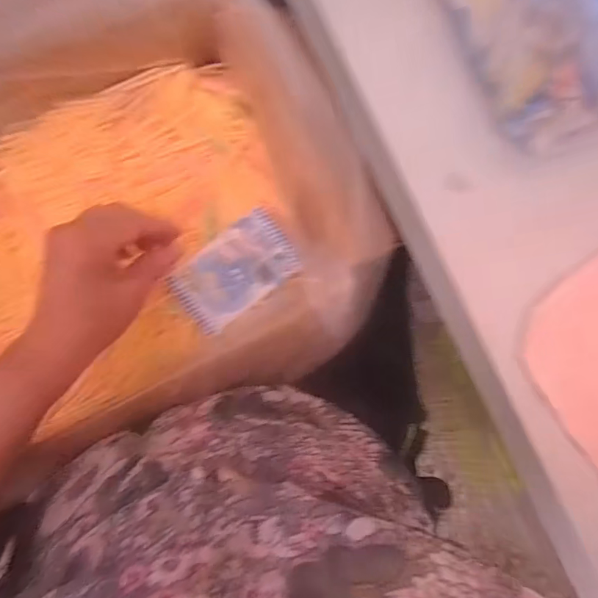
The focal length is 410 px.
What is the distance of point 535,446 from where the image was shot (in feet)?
1.106

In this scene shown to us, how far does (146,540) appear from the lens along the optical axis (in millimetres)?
215

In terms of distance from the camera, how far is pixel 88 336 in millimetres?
251

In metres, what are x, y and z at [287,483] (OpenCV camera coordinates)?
(-0.008, 0.125, 0.274)

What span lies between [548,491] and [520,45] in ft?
1.131

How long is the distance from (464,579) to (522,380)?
181mm

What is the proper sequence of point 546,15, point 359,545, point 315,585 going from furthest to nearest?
point 546,15, point 359,545, point 315,585

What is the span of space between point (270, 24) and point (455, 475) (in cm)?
99.5

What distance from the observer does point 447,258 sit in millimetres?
341

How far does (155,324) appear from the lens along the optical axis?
0.354m

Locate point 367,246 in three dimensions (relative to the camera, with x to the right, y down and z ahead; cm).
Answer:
(5.5, -4.3, 33.2)

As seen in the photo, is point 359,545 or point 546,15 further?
point 546,15

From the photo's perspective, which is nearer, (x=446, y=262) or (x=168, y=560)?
(x=168, y=560)

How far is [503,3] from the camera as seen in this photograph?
29.1 cm

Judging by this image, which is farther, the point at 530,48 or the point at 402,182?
the point at 402,182

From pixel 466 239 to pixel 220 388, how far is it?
9.21 inches

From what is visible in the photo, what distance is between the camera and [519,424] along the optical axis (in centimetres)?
34.1

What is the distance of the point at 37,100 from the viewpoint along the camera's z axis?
375mm

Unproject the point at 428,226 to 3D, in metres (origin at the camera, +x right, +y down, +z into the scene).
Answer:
(0.107, -0.060, 0.343)

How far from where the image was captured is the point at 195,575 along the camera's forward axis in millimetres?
191

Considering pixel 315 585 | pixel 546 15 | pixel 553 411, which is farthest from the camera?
pixel 553 411

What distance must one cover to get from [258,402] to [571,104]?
0.314 meters

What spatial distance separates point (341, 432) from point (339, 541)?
14.7cm
